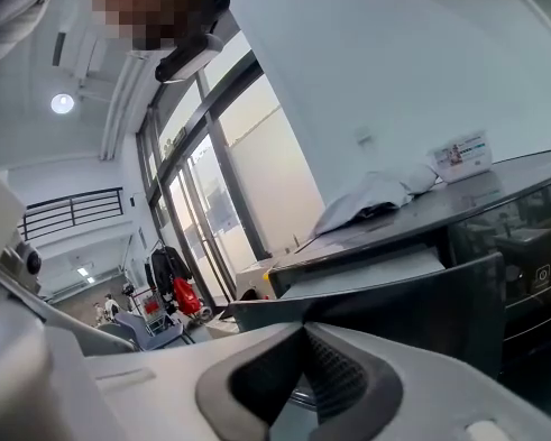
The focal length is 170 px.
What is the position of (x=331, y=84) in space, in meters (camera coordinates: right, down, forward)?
(0.309, -0.849, 0.877)

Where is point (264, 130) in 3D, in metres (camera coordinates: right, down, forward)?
(-0.126, -0.874, 1.598)

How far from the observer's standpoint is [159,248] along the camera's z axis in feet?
8.262

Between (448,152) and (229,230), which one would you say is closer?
(448,152)

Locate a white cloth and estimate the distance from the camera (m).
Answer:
(377, 200), 0.264 m

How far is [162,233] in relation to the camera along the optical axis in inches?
129.40

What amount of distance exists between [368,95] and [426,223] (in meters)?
1.056

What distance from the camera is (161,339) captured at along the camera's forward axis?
4.029ft

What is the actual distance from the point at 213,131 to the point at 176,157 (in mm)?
907

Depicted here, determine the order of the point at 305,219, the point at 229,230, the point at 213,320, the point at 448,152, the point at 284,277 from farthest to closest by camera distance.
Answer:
1. the point at 229,230
2. the point at 305,219
3. the point at 213,320
4. the point at 448,152
5. the point at 284,277

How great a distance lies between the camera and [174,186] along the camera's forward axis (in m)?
2.667

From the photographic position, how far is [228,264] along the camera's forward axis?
219.3 centimetres

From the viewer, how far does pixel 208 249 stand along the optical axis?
7.671ft

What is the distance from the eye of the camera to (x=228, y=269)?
2218 millimetres

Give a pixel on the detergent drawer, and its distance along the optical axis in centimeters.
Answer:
(394,295), 7.8 centimeters

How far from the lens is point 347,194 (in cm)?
32.0

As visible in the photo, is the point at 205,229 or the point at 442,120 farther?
the point at 205,229

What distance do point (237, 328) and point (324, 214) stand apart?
0.893 meters

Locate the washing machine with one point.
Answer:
[550, 238]

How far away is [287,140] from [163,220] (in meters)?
2.937
